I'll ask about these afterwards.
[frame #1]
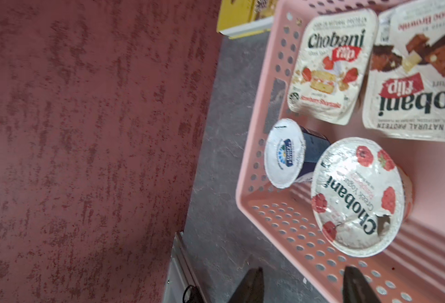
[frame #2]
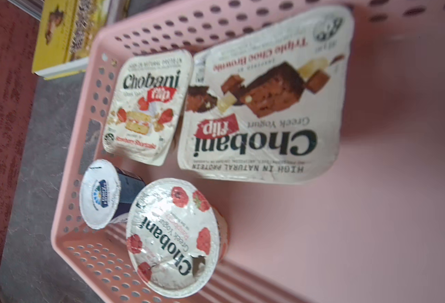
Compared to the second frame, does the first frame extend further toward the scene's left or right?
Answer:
Left
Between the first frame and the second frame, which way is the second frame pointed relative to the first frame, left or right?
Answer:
Right
